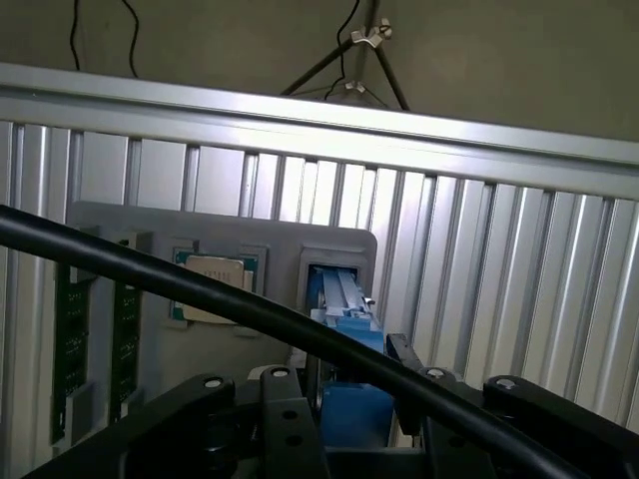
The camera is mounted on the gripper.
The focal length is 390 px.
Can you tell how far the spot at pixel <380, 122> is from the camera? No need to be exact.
0.26 m.

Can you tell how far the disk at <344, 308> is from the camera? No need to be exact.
0.14 m.

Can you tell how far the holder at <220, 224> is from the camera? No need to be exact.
0.26 m.

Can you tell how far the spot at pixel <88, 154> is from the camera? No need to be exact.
0.26 m.

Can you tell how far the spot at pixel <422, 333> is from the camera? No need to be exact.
0.27 m.

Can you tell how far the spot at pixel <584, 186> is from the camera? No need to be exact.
0.26 m.

